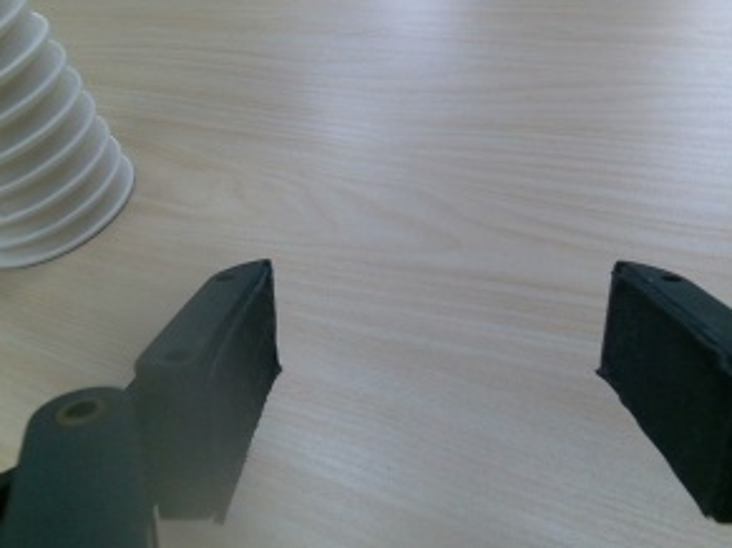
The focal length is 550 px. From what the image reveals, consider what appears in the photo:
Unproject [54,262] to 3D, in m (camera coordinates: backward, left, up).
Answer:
(-0.255, 0.142, 0.005)

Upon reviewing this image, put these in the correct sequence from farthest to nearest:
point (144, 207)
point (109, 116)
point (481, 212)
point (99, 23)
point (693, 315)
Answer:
point (99, 23)
point (109, 116)
point (144, 207)
point (481, 212)
point (693, 315)

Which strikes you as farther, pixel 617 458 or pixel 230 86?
pixel 230 86

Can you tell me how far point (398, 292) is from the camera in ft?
0.69

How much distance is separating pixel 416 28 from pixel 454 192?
6.39 inches

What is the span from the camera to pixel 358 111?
0.30 metres

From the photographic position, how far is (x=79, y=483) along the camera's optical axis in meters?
0.06

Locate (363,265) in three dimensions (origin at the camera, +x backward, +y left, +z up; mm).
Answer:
(-223, 1, 4)

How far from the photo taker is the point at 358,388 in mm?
187

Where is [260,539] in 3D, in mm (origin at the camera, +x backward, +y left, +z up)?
(-160, 30, -76)

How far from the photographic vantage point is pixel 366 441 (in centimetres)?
17.4

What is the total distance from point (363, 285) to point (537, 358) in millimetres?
72

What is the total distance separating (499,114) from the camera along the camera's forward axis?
27.4 centimetres

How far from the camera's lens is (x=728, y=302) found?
0.18 metres

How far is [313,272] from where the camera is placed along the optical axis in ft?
0.74

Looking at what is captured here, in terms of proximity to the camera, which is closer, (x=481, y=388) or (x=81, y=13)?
(x=481, y=388)

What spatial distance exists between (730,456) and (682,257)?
151 millimetres

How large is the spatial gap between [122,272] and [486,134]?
18.1 cm

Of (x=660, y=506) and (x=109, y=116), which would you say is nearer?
(x=660, y=506)

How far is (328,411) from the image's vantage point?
183 mm

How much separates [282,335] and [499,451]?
8.7cm

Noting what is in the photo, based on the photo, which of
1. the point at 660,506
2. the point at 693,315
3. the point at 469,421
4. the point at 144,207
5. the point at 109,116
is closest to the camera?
the point at 693,315

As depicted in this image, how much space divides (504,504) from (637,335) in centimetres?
8.6
